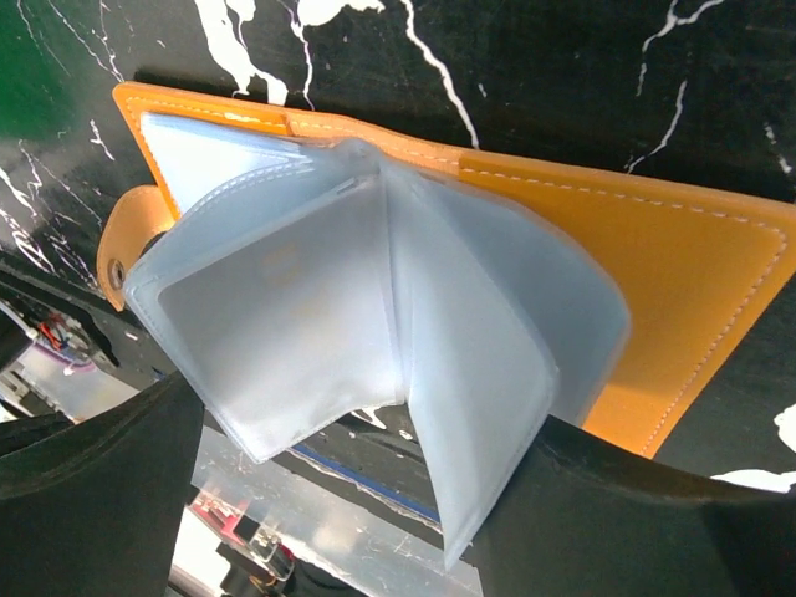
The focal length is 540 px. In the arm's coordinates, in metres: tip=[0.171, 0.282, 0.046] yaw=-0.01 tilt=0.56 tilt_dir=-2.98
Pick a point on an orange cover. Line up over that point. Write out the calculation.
Orange cover: at (700, 249)
Going straight down, the gripper lands at: (323, 373)
Gap right in the picture ≈ 0.060 m
Gap up in the picture ≈ 0.063 m
Picture right, in the arm's axes = (cos(yaw), sin(yaw)) = (cos(-0.01), sin(-0.01)) = (1.000, -0.010)
Picture up, in the arm's axes = (-sin(yaw), cos(yaw)) = (0.010, 1.000)
Move = gap right * picture right + gap up * picture up = 0.060 * (1.000, -0.010) + 0.063 * (0.010, 1.000) = (0.061, 0.062) m
Target = tip + move = (0.171, 0.282) + (0.061, 0.062) = (0.232, 0.344) m
Distance to move = sqrt(0.061^2 + 0.062^2) = 0.087 m
Lined up to begin with (within 0.02 m)? 0.087 >= 0.02, so no
